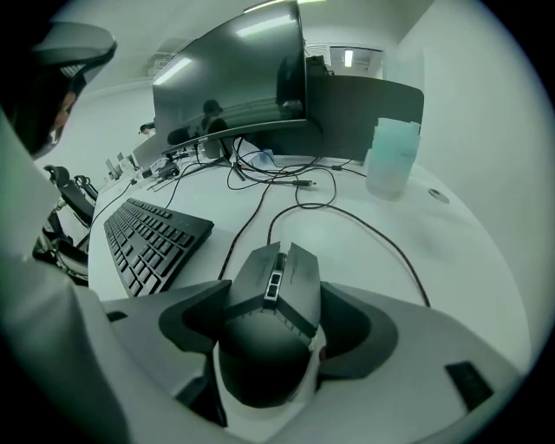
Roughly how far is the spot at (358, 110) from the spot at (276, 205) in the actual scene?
Approx. 336mm.
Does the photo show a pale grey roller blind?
No.
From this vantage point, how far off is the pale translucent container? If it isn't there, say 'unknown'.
Approx. 152mm.
